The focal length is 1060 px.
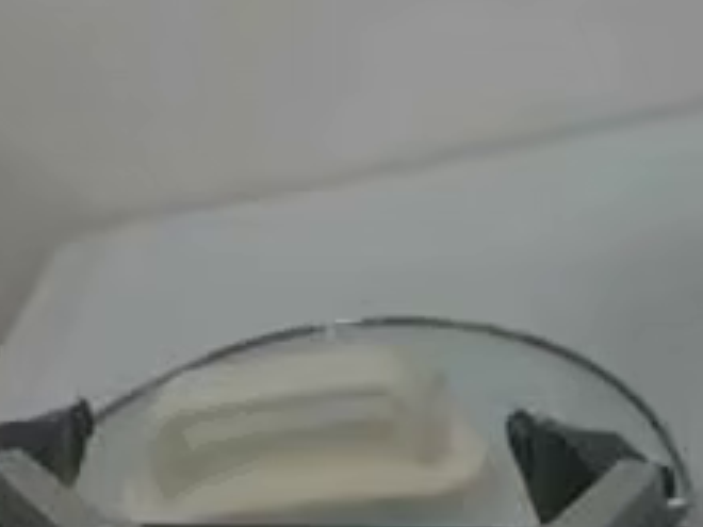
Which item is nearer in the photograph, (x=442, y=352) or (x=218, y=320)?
(x=442, y=352)

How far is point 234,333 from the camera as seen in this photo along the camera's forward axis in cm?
55.4

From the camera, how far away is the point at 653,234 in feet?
1.836

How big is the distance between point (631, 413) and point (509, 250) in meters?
0.157

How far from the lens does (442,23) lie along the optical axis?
68.0 cm

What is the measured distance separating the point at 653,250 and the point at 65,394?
12.01 inches

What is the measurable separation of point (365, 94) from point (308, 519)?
36.5cm

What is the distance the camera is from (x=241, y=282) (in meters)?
0.608

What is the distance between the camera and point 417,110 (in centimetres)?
70.2

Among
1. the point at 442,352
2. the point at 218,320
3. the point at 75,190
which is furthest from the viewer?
the point at 75,190

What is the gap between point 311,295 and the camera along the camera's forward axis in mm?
573

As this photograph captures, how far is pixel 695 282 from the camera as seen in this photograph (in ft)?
1.667

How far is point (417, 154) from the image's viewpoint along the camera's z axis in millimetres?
711

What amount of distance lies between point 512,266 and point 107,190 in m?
0.311

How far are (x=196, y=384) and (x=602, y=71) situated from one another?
1.300 ft

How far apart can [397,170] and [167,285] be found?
0.182 m

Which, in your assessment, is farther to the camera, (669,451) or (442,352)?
(442,352)

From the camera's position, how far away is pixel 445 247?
0.593 m

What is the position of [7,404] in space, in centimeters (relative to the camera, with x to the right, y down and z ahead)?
(-17.9, 7.3, 54.3)

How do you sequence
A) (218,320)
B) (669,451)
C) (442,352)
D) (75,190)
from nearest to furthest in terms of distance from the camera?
1. (669,451)
2. (442,352)
3. (218,320)
4. (75,190)

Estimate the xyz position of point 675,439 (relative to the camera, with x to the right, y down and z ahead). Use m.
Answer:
(0.121, 0.065, 0.415)

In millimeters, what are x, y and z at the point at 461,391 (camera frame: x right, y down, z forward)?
(46, 54, 466)
